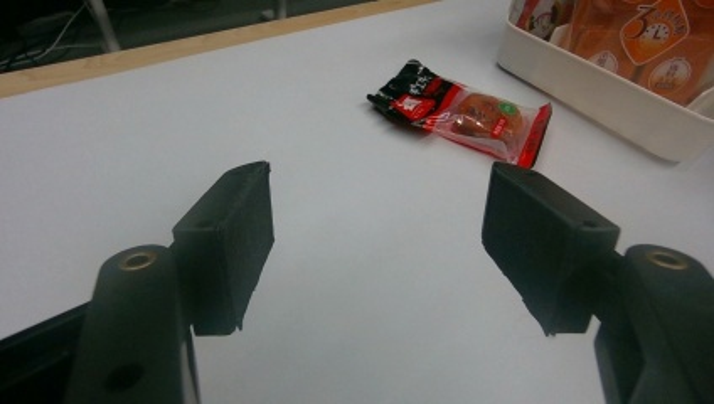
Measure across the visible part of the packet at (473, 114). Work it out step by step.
Actual size ≈ 15.0 cm
Edge pixels: (385, 85), (543, 138)
Size in pixels = √((543 - 385)² + (138 - 85)²) = 167 px
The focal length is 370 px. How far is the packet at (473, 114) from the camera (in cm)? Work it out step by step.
Depth = focal length · actual size / size in pixels = 370 · 15.0 / 167 = 33.2 cm
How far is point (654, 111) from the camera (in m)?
0.315
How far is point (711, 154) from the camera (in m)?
0.354
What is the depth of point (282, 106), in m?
0.325
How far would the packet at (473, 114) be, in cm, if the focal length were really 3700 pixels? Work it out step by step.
Depth = focal length · actual size / size in pixels = 3700 · 15.0 / 167 = 332.3 cm
